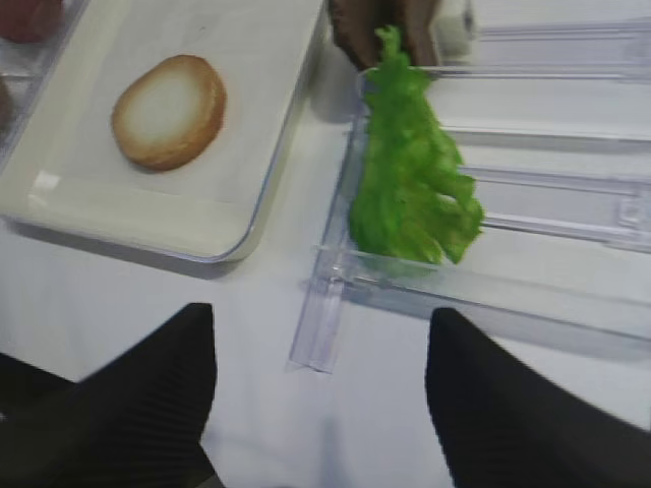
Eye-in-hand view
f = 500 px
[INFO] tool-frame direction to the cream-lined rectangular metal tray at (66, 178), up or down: down
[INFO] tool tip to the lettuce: 136 mm
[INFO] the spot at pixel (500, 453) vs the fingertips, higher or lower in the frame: lower
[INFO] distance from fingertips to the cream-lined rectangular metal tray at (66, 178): 372 mm
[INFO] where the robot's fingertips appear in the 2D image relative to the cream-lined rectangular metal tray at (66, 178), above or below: below
